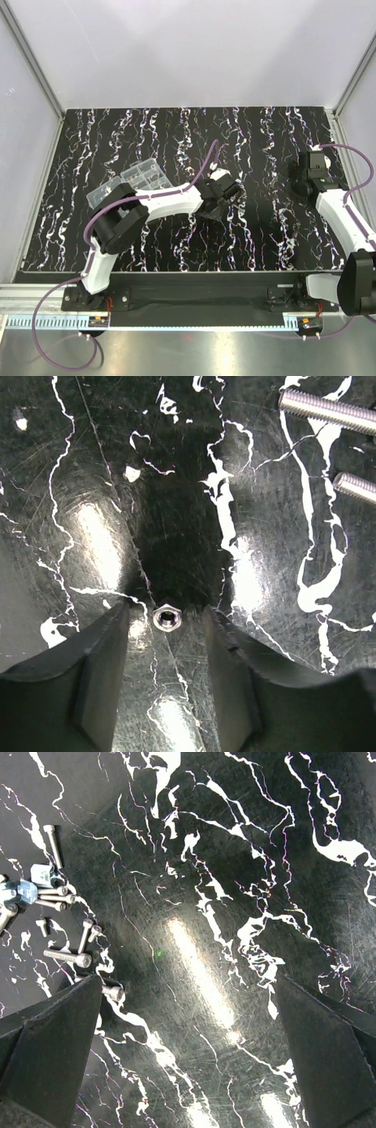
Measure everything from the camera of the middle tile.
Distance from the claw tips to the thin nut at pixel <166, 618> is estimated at 9 millimeters.
